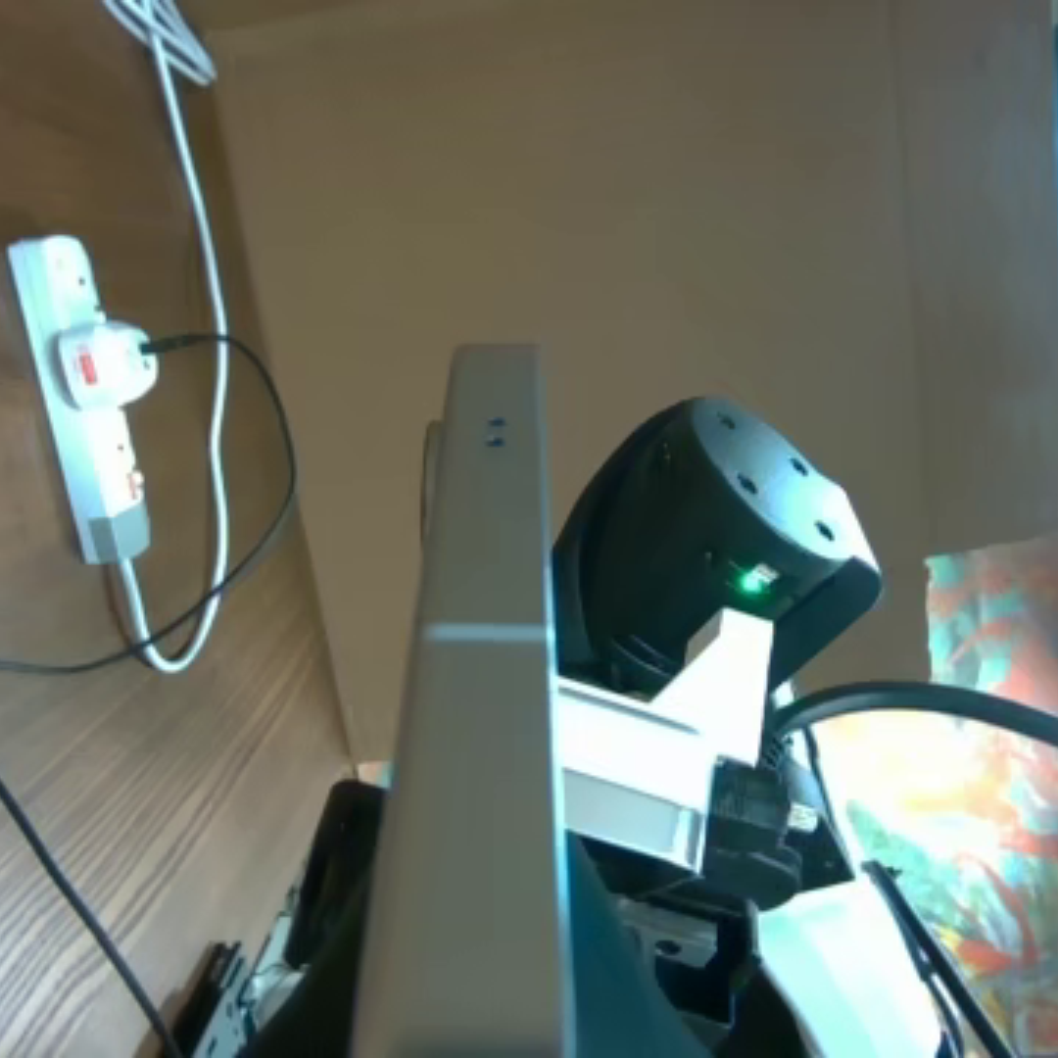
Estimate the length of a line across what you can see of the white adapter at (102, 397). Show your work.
Actual size ≈ 20.3 cm
Edge pixels: (62, 237), (141, 550)
Apparent size = √((141 - 62)² + (550 - 237)²) = 323 px
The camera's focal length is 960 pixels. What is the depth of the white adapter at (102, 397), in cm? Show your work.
Distance from the camera = focal length · actual size / apparent size = 960 · 20.3 / 323 = 60.3 cm
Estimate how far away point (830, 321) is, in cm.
91.6
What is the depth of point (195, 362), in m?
0.806
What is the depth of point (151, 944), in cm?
62.7
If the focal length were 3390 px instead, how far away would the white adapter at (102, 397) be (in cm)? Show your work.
Distance from the camera = focal length · actual size / apparent size = 3390 · 20.3 / 323 = 213.1 cm
